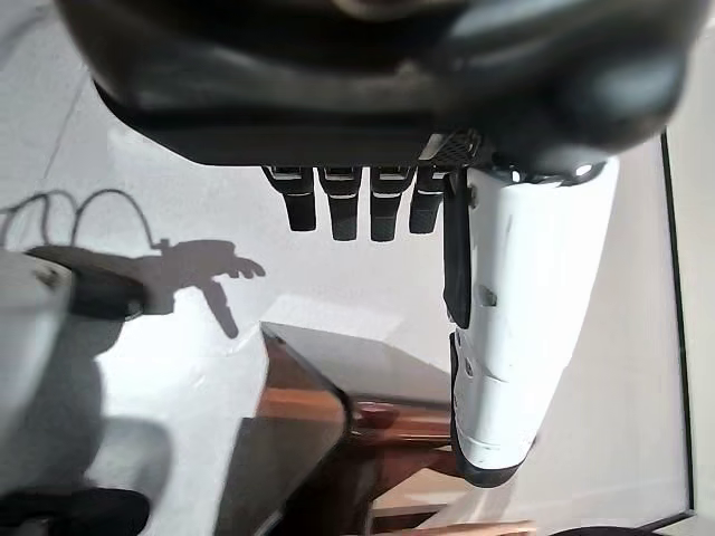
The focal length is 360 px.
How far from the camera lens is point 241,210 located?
53.3cm

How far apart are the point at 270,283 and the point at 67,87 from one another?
34.4cm

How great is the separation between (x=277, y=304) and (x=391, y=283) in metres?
0.207

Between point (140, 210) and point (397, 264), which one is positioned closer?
point (140, 210)

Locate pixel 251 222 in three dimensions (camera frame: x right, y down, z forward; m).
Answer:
(-0.171, -0.060, 0.539)

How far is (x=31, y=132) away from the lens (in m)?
0.416

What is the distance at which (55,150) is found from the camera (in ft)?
1.398

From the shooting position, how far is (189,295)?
49.1cm

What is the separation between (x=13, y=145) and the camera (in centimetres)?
40.8

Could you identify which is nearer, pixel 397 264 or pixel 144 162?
pixel 144 162

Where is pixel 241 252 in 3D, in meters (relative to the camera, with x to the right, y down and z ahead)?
(-0.183, -0.015, 0.529)

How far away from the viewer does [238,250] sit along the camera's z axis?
527mm

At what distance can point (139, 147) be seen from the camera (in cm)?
47.1

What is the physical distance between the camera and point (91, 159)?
44.4 cm

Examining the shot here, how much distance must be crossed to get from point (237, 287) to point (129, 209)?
0.167 meters

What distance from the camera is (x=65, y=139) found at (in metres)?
0.431

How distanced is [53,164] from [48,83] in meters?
0.097

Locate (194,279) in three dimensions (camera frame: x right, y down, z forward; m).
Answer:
(-0.235, 0.023, 0.496)

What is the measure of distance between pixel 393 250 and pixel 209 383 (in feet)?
1.189

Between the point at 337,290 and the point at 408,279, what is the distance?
5.52 inches
